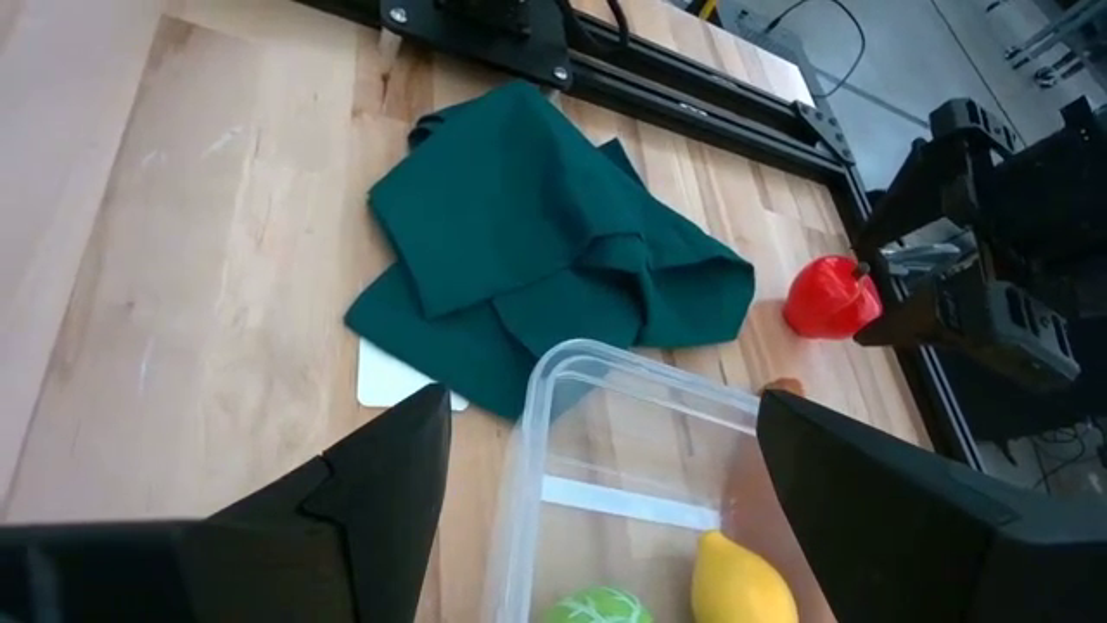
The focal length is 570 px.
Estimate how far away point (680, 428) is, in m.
0.315
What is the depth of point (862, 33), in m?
3.483
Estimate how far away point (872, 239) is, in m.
0.391
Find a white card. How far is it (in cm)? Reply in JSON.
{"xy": [390, 379], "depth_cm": 24.7}
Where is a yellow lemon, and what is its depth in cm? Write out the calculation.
Location: (739, 589)
Opposite edges: (694, 577), (780, 577)
Size in pixels = 780 − 694 = 86 px
Actual size ≈ 3.7 cm
Depth = focal length × actual size / size in pixels = 570 × 3.7 / 86 = 24.5 cm
